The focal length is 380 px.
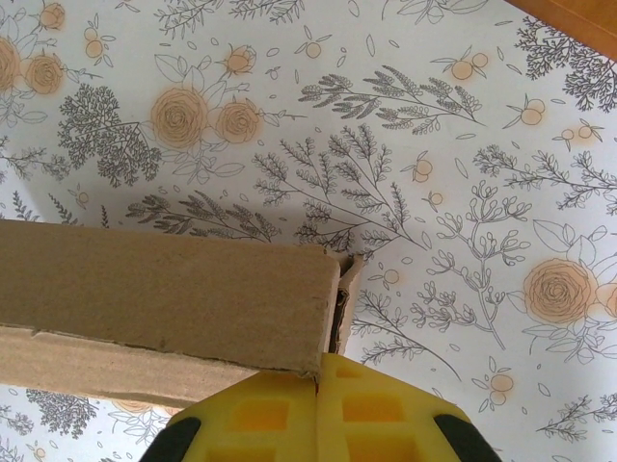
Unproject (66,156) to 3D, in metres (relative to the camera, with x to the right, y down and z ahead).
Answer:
(-0.175, -0.053, 0.265)

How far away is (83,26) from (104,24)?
0.053 ft

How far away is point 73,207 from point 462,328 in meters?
0.277

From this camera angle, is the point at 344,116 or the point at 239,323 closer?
the point at 239,323

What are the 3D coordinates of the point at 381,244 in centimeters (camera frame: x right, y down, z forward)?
(4.4, 0.9, 23.5)

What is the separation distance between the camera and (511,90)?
216mm

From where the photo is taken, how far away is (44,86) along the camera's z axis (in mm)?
263

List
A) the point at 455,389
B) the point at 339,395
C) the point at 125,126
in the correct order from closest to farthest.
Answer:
the point at 339,395
the point at 455,389
the point at 125,126

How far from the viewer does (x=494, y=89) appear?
217 millimetres

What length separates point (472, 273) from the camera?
228mm

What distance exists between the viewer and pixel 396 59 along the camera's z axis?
0.225m

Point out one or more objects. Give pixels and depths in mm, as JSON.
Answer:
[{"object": "box", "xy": [164, 290], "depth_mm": 92}]

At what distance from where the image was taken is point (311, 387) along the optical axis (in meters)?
0.073

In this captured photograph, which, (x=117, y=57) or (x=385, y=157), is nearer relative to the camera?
(x=385, y=157)

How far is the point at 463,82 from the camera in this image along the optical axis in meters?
0.220

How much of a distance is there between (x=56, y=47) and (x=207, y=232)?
168mm

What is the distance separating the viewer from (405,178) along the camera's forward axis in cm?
23.0

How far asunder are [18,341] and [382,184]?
0.191 m
